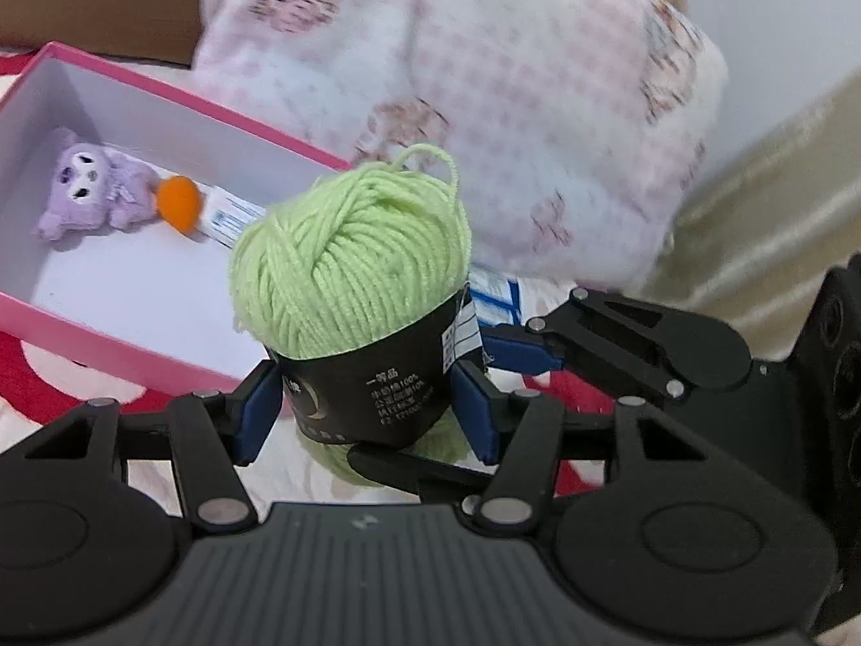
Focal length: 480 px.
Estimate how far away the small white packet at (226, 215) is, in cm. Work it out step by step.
Physical size: about 4.6 cm
Opposite edges: (215, 241), (235, 195)
Apparent size = sqrt((235 - 215)^2 + (241 - 195)^2) = 50 px
Distance from the camera = focal length * physical size / apparent size = 480 * 4.6 / 50 = 44.2 cm
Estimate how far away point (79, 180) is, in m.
0.343
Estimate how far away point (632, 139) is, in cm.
48.7
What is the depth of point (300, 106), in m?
0.401
